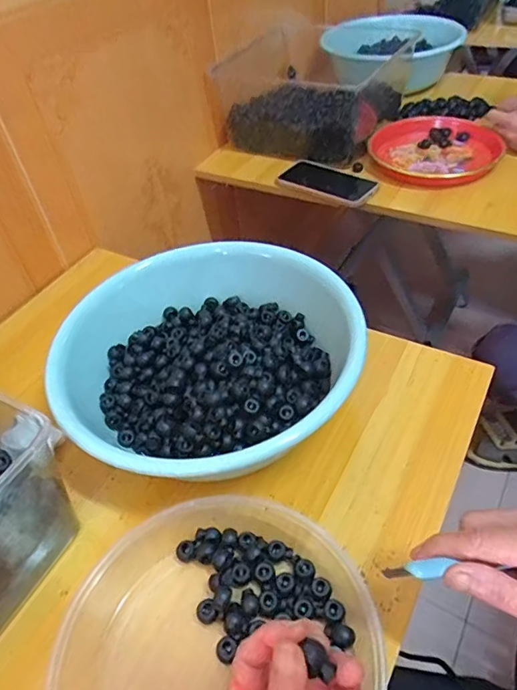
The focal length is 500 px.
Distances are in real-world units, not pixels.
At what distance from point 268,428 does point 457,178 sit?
0.552 m

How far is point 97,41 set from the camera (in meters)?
0.668

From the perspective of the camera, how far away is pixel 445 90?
3.556 feet

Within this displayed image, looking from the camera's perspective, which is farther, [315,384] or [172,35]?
[172,35]

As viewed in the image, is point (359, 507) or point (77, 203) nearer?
point (359, 507)

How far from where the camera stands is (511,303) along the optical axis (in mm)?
1443

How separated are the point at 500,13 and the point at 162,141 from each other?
0.865 m

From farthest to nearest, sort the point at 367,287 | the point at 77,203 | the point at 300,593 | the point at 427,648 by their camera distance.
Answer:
the point at 367,287, the point at 77,203, the point at 427,648, the point at 300,593

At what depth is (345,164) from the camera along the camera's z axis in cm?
83.6

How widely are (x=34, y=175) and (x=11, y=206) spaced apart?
0.052 metres

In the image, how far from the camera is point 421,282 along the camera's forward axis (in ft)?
4.310

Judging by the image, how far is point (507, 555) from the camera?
0.285m

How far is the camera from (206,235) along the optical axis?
1015 mm

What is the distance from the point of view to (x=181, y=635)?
1.279 ft

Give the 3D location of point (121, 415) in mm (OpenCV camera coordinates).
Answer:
(-138, 71, 509)

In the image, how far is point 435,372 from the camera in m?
0.546

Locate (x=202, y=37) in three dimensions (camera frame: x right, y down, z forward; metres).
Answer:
(-0.093, -0.510, 0.834)

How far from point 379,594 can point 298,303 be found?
0.307m

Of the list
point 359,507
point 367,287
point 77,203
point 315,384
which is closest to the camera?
point 359,507

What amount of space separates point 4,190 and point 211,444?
43.5 cm

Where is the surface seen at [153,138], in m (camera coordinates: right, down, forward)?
(-0.170, -0.335, 0.817)

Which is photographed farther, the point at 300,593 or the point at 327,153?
the point at 327,153

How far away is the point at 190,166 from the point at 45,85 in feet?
1.014
